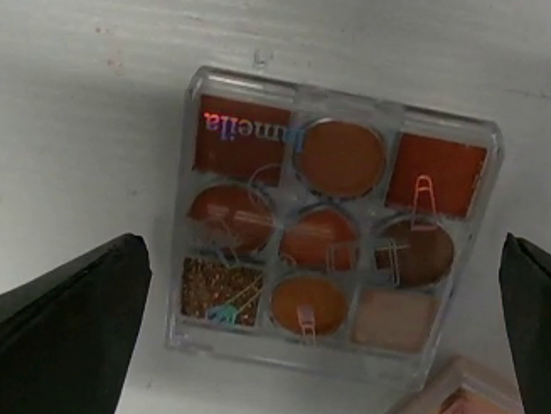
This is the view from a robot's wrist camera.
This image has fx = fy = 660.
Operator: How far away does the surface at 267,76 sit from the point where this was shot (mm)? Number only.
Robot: 135
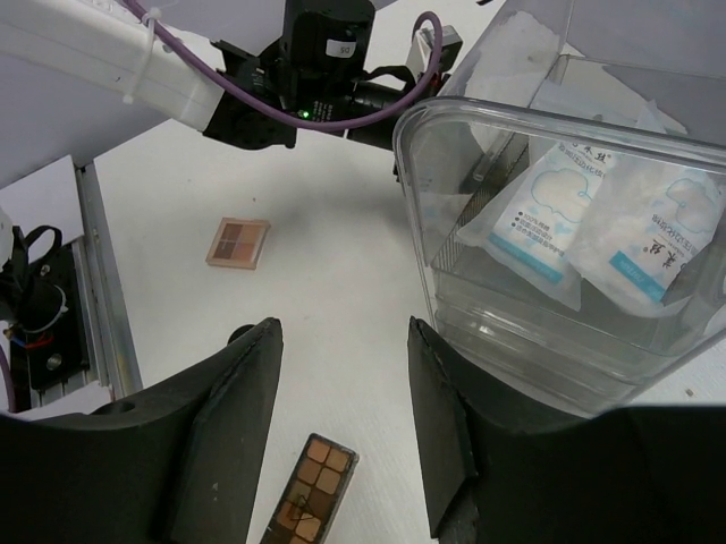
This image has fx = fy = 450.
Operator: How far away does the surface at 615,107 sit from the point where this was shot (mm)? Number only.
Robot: 386
